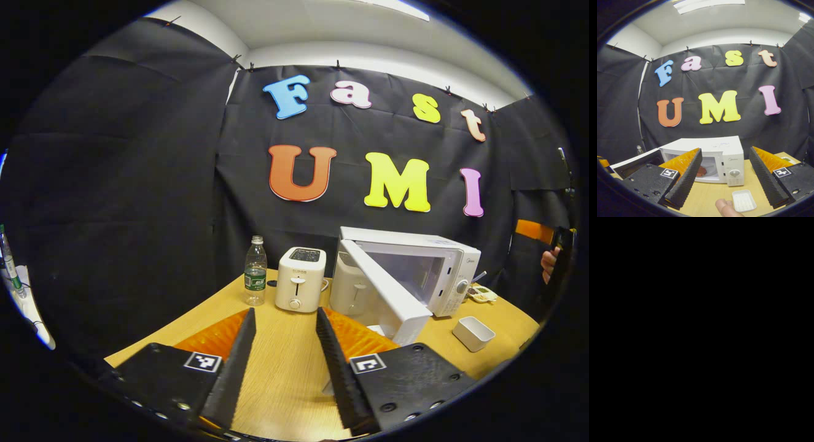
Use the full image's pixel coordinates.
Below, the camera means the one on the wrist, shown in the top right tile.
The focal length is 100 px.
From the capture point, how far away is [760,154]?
10.5cm

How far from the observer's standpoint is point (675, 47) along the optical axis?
1137 mm

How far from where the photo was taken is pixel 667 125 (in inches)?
33.69

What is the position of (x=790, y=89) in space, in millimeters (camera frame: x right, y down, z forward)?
(816, -222, 658)

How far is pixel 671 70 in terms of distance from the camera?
3.154 feet

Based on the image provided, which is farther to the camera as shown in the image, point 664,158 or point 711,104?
point 711,104

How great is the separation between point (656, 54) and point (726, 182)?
187.9cm

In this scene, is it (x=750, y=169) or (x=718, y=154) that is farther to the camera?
(x=750, y=169)

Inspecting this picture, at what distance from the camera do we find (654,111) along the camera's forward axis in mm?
885

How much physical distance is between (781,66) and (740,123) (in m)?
0.836

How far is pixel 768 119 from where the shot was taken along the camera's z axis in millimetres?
695

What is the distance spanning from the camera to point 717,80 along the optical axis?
2.846ft

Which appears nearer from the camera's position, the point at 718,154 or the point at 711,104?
the point at 718,154

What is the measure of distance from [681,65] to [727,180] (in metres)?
1.167

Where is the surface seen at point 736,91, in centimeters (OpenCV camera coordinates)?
(26.8, -17.4, 81.7)

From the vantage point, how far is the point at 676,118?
2.835 feet

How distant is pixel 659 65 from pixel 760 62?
1158 mm
